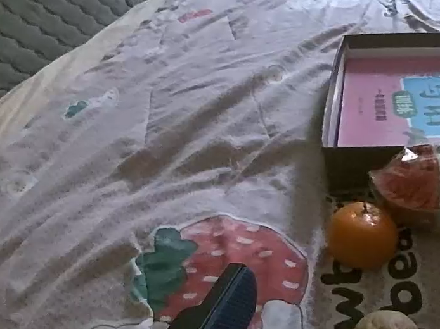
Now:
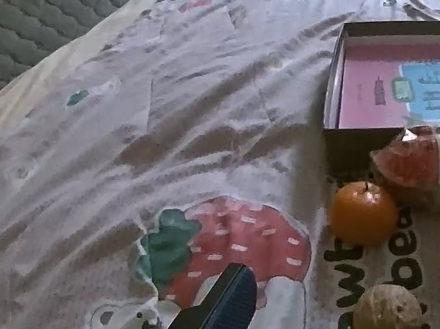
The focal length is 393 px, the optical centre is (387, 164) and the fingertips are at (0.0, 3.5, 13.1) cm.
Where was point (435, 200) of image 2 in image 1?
[437, 222]
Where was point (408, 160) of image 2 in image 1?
[409, 181]
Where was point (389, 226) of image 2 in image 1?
[389, 248]
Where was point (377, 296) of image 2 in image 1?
[375, 323]
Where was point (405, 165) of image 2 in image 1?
[405, 186]
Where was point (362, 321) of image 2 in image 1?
out of view
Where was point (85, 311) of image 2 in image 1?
out of view
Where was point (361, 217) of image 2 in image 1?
[360, 238]
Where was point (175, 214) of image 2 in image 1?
[170, 233]
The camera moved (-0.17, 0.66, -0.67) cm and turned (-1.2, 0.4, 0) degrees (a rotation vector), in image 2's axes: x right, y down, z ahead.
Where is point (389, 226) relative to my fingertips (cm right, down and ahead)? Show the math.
Same point in image 1: (389, 248)
Lens distortion: too large to triangulate
Estimated depth ~ 21.4 cm
Right of the camera = (x - centre x) * depth / focal length = (389 - 387) * 21.4 / 393 = 0.1 cm
Down from the camera = (y - centre y) * depth / focal length = (226 - 164) * 21.4 / 393 = 3.4 cm
From the fingertips = (right, down, depth) - fingertips = (0.1, 3.4, 21.4) - (0.0, 3.5, 13.1) = (0.1, -0.1, 8.3) cm
If I closed now, would that point be between the fingertips? no
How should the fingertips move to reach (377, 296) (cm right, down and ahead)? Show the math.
Same point in image 1: (375, 323)
Lens distortion: too large to triangulate
Estimated depth ~ 17.4 cm
Right of the camera ~ -0.5 cm
Down from the camera ~ 6.1 cm
From the fingertips = (right, down, depth) - fingertips = (-0.5, 6.1, 17.4) - (0.0, 3.5, 13.1) = (-0.5, 2.6, 4.3) cm
If I closed now, would that point be between the fingertips? no
